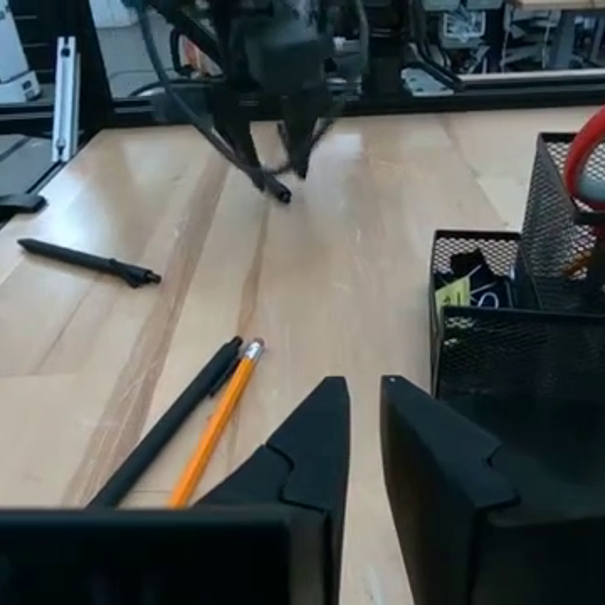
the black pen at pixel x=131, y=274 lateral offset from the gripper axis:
Left 134 millimeters
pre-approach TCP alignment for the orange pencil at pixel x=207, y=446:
Left 57 millimeters; down 94 millimeters
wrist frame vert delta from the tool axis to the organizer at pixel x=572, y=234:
Up 4 millimeters
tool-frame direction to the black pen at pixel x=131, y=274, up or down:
Down
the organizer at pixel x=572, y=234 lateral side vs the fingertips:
Right
